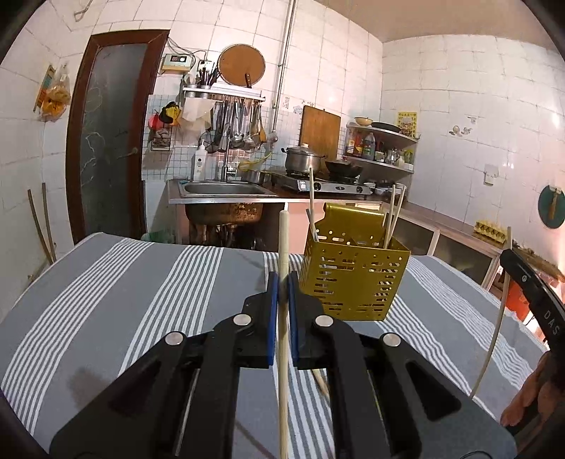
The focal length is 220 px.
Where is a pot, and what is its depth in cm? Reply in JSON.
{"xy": [301, 158], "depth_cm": 138.9}
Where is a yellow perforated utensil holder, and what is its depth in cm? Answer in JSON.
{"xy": [348, 270], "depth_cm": 28.9}
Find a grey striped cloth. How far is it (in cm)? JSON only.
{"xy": [106, 302], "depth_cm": 24.0}
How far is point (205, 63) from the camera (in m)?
1.14
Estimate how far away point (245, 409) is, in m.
0.16
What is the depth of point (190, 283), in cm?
34.5
